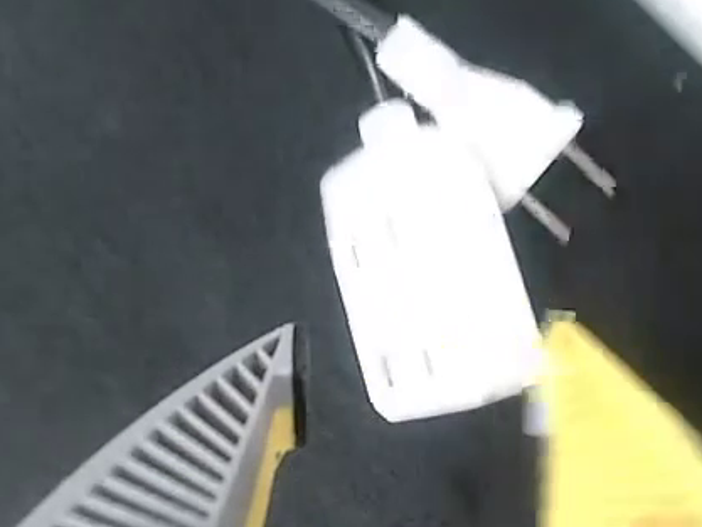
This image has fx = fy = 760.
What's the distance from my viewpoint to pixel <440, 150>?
about 14 centimetres

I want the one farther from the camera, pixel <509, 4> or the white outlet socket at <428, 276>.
pixel <509, 4>

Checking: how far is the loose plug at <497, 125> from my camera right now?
about 14 centimetres

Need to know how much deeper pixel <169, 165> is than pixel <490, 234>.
about 3 centimetres

